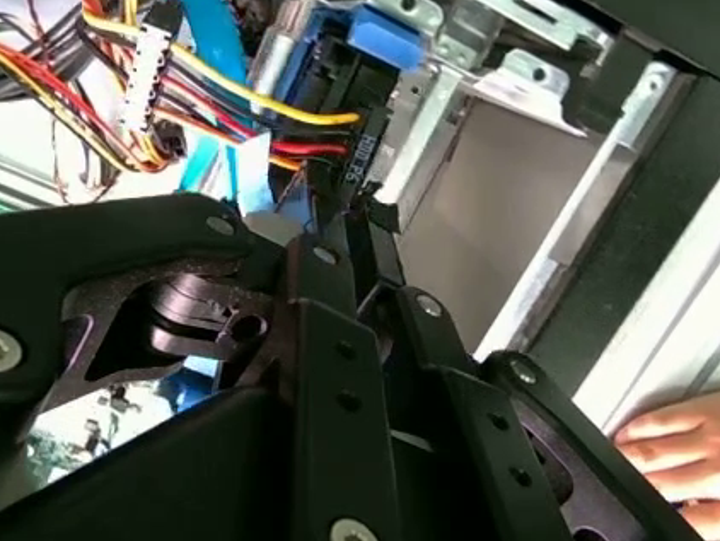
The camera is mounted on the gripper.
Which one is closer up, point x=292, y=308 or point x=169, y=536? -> Point x=169, y=536
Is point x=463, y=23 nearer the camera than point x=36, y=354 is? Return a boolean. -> False
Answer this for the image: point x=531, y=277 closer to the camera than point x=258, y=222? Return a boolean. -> False
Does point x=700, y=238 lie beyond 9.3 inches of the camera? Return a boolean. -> True
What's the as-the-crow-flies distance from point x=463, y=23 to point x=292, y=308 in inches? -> 3.9 inches
